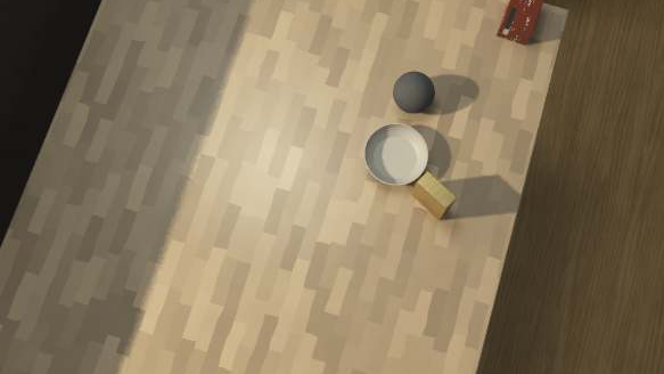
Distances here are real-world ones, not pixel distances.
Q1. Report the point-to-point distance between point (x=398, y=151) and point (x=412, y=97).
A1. about 0.077 m

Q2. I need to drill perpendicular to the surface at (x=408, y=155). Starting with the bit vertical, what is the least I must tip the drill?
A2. about 0°

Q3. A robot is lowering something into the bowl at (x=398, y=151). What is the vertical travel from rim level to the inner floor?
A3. about 0.017 m

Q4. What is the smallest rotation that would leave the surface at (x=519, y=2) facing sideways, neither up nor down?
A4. about 90°

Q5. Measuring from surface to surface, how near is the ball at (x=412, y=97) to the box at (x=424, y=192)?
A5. about 0.092 m

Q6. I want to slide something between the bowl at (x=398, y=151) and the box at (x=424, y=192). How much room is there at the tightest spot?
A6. about 0.007 m

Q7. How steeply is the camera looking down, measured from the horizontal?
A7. about 76°

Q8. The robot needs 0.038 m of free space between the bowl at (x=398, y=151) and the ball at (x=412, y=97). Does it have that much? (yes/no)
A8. no

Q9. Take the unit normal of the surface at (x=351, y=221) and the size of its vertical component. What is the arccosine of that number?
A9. about 0°

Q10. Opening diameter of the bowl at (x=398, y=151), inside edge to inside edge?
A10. about 0.084 m

